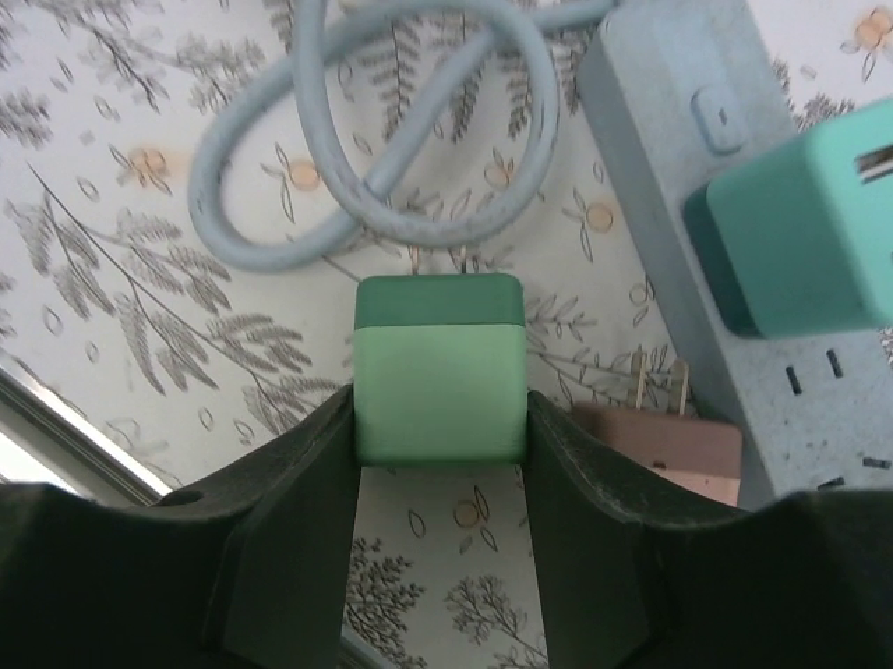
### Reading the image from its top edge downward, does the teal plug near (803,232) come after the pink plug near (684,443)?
no

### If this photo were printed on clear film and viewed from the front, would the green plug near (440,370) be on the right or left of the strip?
left

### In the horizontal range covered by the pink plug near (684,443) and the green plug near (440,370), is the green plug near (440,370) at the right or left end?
left

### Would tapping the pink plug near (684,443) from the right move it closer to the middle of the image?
yes

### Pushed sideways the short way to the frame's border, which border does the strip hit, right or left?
right

